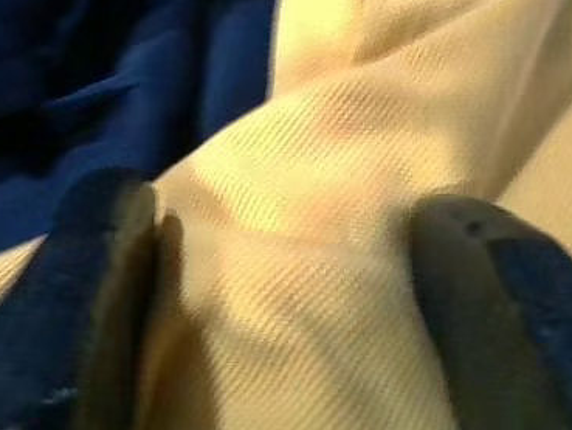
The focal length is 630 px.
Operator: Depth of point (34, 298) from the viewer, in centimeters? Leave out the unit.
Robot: 6.6
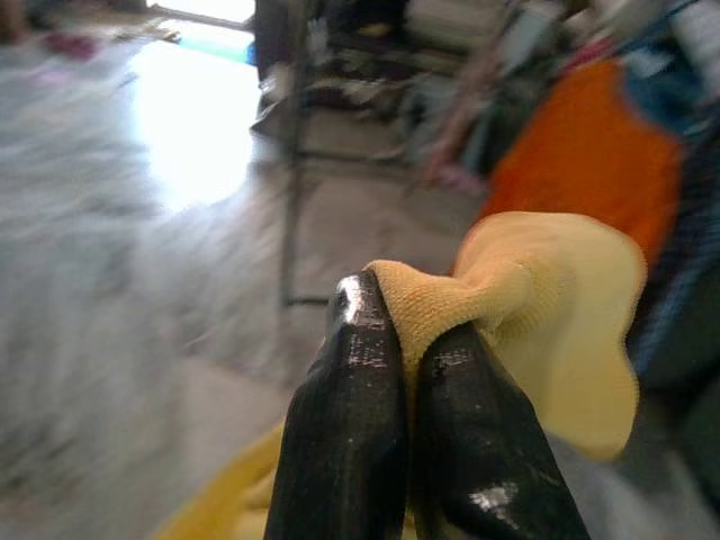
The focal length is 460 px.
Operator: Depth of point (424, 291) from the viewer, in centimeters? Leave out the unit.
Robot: 7.3
